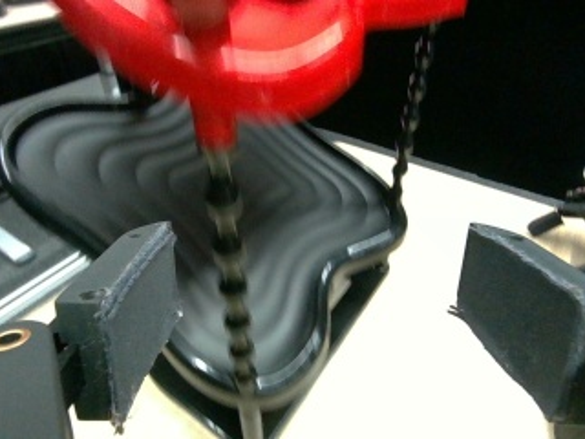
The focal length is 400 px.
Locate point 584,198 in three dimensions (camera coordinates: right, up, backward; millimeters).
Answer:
(384, 28, -528)

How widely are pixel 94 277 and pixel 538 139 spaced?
2.565 feet

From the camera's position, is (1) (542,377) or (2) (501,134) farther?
(2) (501,134)

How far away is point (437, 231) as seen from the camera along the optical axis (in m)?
0.564

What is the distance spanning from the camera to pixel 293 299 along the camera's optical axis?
0.327 m

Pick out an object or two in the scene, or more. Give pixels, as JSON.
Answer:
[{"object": "chain", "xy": [229, 275]}, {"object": "red tray", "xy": [262, 46]}]

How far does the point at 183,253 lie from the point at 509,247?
26.9 cm

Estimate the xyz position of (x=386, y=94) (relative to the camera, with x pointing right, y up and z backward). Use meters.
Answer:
(0.169, 0.225, -0.716)

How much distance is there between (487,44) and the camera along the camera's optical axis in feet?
2.129

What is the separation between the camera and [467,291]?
9.8 centimetres

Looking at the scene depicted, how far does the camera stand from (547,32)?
0.606m

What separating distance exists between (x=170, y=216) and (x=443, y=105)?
58.1 centimetres

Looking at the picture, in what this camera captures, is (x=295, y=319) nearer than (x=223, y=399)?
No

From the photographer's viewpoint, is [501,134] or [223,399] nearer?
[223,399]

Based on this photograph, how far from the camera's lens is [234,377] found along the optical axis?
0.258 meters

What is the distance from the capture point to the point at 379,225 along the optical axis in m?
0.405

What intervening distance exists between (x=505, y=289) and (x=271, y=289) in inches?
10.03

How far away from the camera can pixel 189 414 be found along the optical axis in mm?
363
